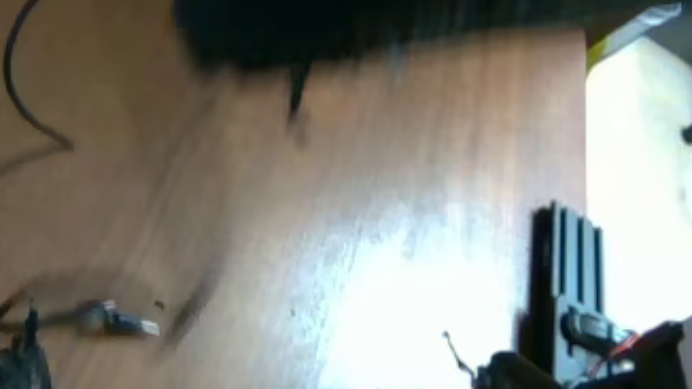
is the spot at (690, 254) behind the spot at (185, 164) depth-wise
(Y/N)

Y.

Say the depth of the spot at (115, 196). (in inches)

18.0 inches.

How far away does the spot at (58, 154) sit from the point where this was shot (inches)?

17.7 inches.

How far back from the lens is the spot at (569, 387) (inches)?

21.6 inches.

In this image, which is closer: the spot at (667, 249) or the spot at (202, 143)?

The spot at (202, 143).

